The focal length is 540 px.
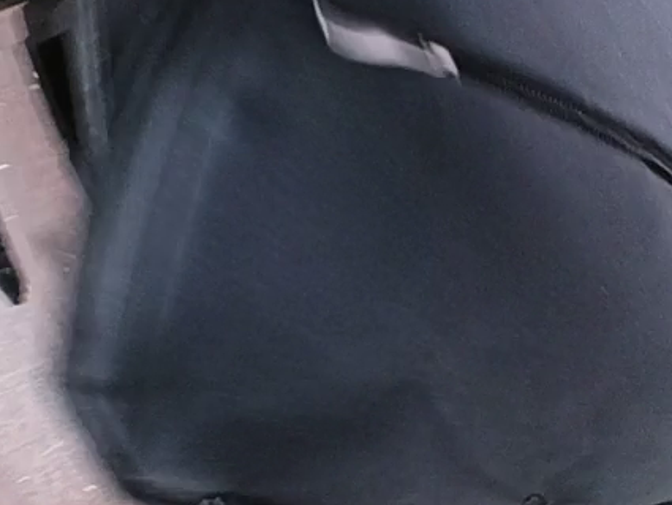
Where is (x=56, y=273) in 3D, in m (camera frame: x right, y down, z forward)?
(-0.121, 0.009, 0.211)

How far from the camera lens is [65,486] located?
8.08 inches

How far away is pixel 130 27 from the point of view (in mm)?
116

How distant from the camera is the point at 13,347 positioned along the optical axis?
0.203 metres

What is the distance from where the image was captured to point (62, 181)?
0.697 ft

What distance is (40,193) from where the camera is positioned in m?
0.210

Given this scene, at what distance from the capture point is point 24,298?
0.206 metres

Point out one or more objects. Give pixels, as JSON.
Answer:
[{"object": "zipper", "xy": [592, 135]}]

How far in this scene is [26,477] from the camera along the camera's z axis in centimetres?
20.0

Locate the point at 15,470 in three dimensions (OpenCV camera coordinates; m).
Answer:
(-0.145, 0.098, 0.199)

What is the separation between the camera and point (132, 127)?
0.409ft
